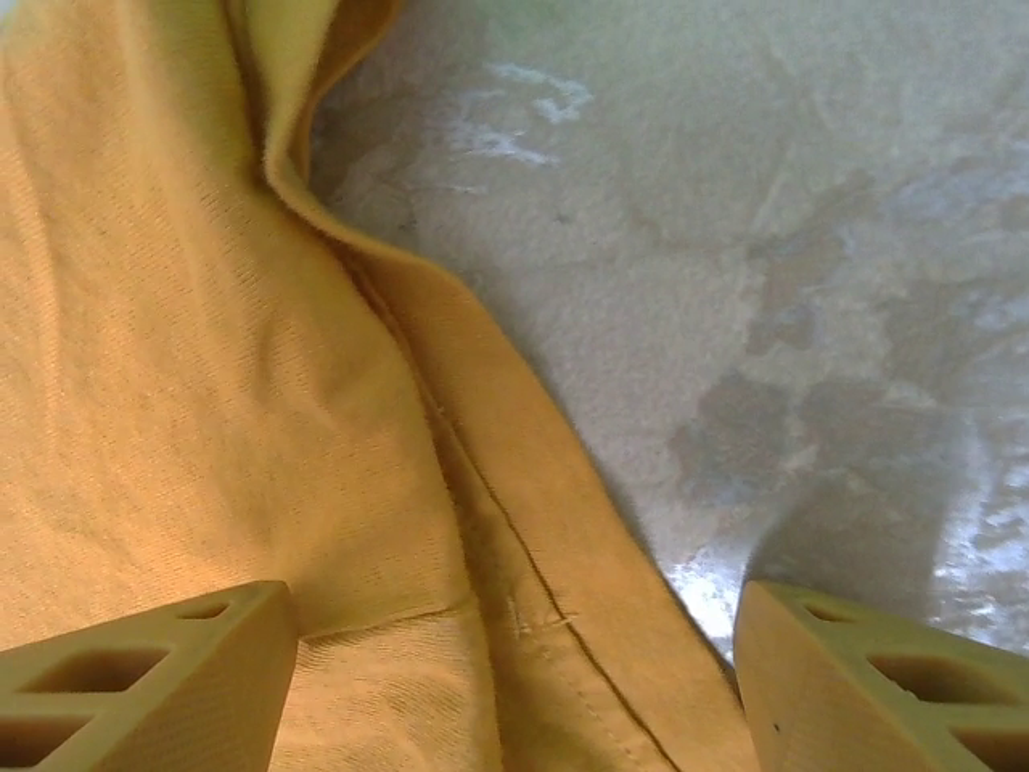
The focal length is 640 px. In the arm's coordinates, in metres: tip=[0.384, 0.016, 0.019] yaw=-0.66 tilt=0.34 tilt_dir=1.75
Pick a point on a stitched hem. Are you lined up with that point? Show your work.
Stitched hem: at (531, 547)
Spot straight below the gripper: (527, 584)
Offset right in the image ≈ 0.001 m
Offset up in the image ≈ 0.007 m
Image right, in the arm's axes = (cos(yaw), sin(yaw)) = (cos(-0.66), sin(-0.66)) = (0.790, -0.613)
Image up, in the arm's axes = (-sin(yaw), cos(yaw)) = (0.613, 0.790)
Move = offset right × image right + offset up × image up = 0.001 × (0.790, -0.613) + 0.007 × (0.613, 0.790) = (0.005, 0.005) m
New position = tip + move = (0.384, 0.016) + (0.005, 0.005) = (0.389, 0.021) m
Length of the move = √(0.005² + 0.005²) = 0.007 m
Lined up (within 0.02 m)? 0.007 < 0.02, so yes
